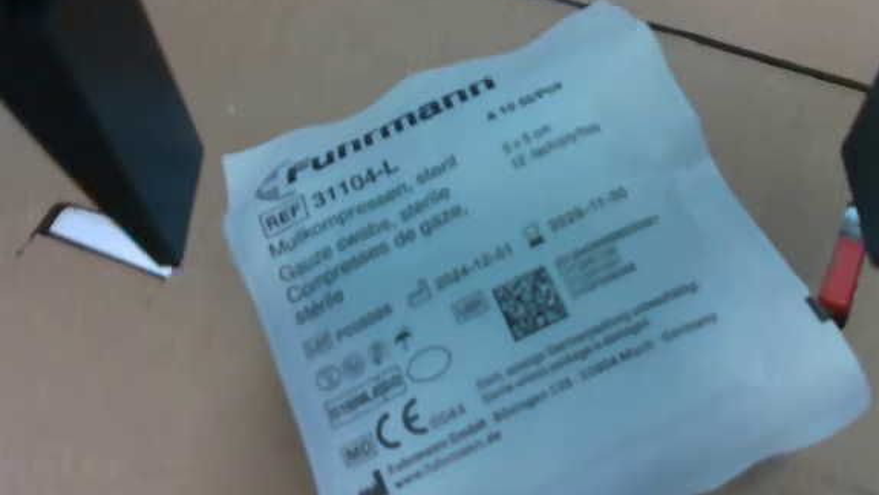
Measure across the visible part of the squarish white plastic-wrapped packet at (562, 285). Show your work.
Actual size ≈ 6.7 cm
Edges: (291, 403), (742, 208)
Size in pixels = √((742 − 291)² + (403 − 208)²) = 491 px
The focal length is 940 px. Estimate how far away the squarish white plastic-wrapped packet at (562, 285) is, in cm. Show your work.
Depth = focal length × actual size ÷ size in pixels = 940 × 6.7 ÷ 491 = 12.8 cm
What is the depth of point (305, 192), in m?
0.14
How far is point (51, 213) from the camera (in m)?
0.17
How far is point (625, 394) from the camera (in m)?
0.12
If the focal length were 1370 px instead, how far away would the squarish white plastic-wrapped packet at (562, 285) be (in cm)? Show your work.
Depth = focal length × actual size ÷ size in pixels = 1370 × 6.7 ÷ 491 = 18.7 cm
